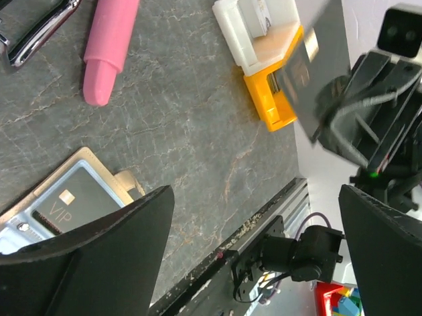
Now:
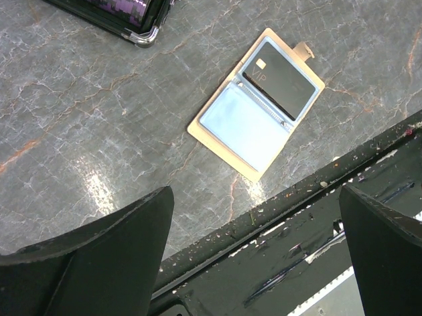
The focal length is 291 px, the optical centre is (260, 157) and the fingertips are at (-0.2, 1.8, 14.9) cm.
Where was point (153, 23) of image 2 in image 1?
out of view
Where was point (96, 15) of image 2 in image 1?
out of view
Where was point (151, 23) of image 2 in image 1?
out of view
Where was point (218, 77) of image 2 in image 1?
out of view
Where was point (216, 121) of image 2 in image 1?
out of view
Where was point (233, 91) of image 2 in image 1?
[7, 242]
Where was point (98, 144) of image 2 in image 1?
out of view
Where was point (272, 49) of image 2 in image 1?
[88, 176]
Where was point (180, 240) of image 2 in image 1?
out of view
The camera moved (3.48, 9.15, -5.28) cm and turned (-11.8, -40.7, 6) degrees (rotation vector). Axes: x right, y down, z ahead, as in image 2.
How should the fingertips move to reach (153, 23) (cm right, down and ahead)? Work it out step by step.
Same point in image 1: out of view, so can't triangulate
Depth by eye ≈ 26.5 cm
Right of the camera ≈ -9.8 cm
Down from the camera ≈ -12.4 cm
From the fingertips = (right, down, depth) - fingertips = (-9.8, -12.4, 26.5) - (-0.2, 1.8, 14.9) = (-9.6, -14.2, 11.6) cm
Between the fingers? no
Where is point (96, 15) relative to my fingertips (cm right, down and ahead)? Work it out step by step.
Same point in image 1: out of view, so can't triangulate
Depth by eye ≈ 24.9 cm
Right of the camera ≈ -14.2 cm
Down from the camera ≈ -12.3 cm
From the fingertips = (right, down, depth) - fingertips = (-14.2, -12.3, 24.9) - (-0.2, 1.8, 14.9) = (-14.0, -14.1, 10.0) cm
Between the fingers? no
